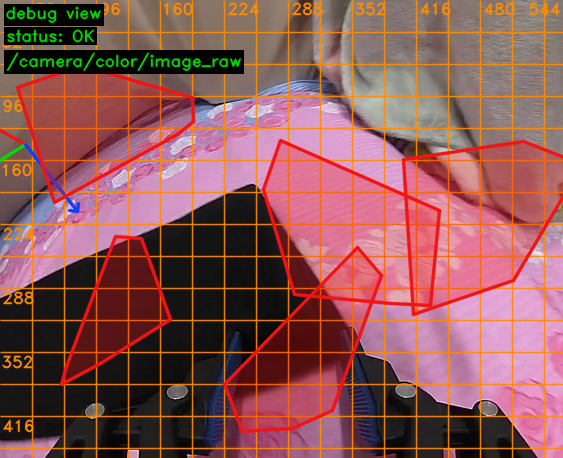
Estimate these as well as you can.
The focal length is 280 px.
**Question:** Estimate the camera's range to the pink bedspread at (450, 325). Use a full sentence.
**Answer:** The estimated depth of the pink bedspread at (450, 325) from the camera is 11.6 cm.

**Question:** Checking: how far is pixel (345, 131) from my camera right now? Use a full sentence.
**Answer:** The distance from the camera to pixel (345, 131) comes out to 28.0 cm.

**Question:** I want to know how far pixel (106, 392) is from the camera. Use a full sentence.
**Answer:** Looking through the camera, pixel (106, 392) is about 11.8 cm away.

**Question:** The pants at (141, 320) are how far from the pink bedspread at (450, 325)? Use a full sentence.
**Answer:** The straight-line distance between the pink bedspread at (450, 325) and the pants at (141, 320) is 16.9 cm.

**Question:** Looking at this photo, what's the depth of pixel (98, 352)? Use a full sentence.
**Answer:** The z-distance from the camera to pixel (98, 352) is 13.5 cm.

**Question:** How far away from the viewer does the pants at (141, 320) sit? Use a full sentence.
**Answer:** The scene depth at the pants at (141, 320) is 14.7 cm.

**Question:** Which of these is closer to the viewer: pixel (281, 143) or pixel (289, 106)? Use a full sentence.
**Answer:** Between pixel (281, 143) and pixel (289, 106), the one that comes first in depth is pixel (281, 143).

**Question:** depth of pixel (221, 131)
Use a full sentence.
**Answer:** The photo places pixel (221, 131) at a depth of 33.8 cm.

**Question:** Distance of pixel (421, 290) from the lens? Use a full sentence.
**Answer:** The camera sees pixel (421, 290) at a depth of 13.5 cm.

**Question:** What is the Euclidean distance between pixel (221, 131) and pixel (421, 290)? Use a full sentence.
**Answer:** A string stretched from pixel (221, 131) to pixel (421, 290) would measure 29.5 cm.

